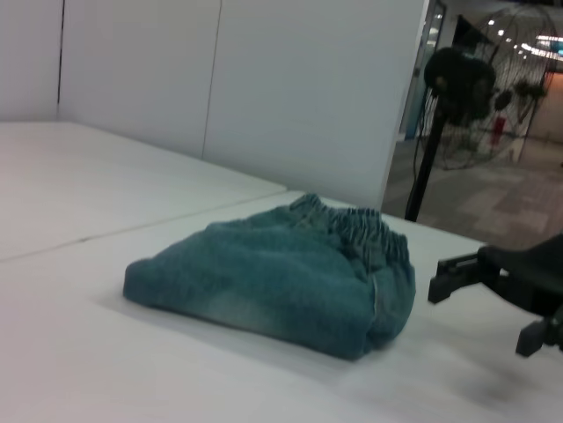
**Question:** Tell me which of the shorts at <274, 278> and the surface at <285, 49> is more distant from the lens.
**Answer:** The surface at <285, 49>

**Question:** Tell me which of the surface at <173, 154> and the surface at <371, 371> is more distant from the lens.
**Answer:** The surface at <173, 154>

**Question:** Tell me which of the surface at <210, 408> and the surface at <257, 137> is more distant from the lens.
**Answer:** The surface at <257, 137>

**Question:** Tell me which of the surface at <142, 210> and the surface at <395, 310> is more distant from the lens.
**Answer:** The surface at <142, 210>

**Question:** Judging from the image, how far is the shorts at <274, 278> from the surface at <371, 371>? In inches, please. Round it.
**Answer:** 4 inches

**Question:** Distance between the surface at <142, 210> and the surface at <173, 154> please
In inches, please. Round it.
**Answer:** 16 inches

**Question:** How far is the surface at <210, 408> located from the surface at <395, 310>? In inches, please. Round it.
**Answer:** 8 inches

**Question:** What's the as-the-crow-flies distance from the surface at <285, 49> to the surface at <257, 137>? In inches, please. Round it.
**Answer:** 7 inches

